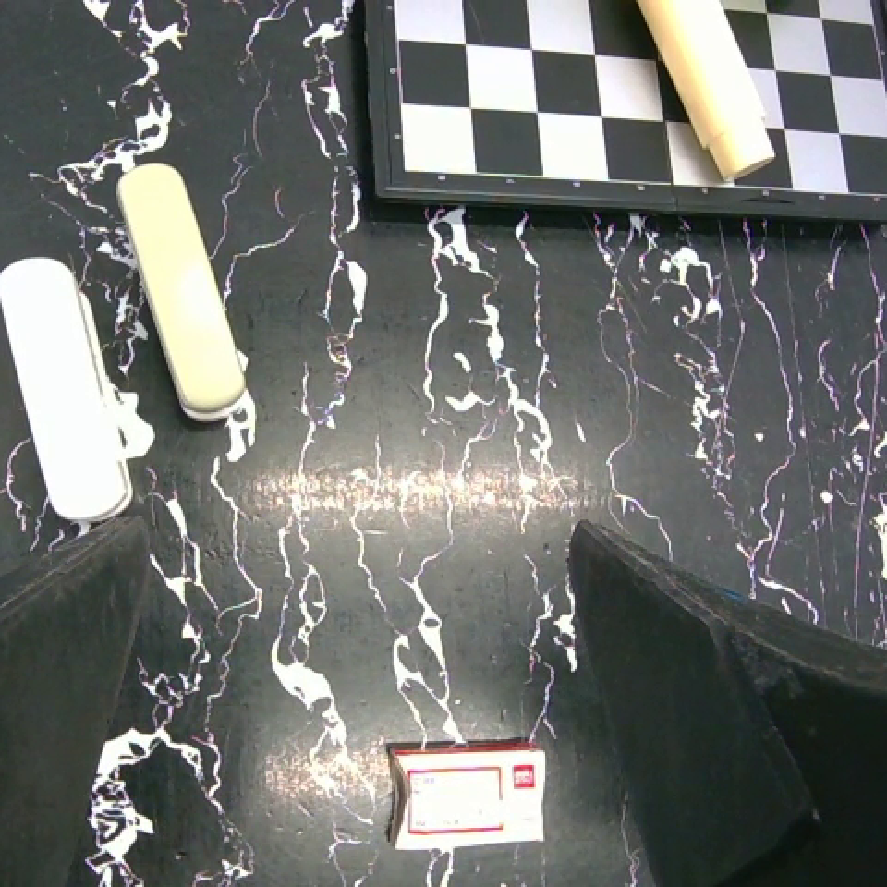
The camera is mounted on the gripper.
1. What's the left-right separation from the fingertips to the white stapler near 63,388?
11.6 cm to the left
2. What's the left-right separation from the fingertips to the cream stapler near 182,289?
7.4 cm to the left
3. What's the left-right separation from the fingertips to the small closed red-and-white box near 468,795?
4.6 cm to the right
4. Teleop check — nudging the hand 17 cm forward, would it still be short of the white stapler near 63,388? Return a boolean.
False
